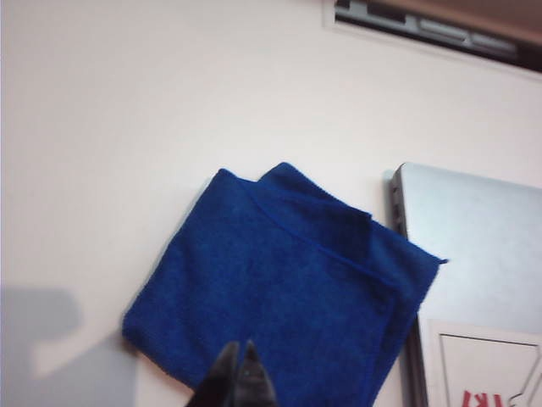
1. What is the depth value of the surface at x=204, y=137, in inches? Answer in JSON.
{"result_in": 12.4}
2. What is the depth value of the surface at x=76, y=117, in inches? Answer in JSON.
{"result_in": 11.7}
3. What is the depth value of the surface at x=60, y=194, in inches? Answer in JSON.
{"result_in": 10.4}
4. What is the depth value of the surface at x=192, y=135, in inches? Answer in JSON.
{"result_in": 12.3}
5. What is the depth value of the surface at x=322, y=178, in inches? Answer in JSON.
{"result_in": 12.7}
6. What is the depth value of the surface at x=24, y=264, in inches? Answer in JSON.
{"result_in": 9.4}
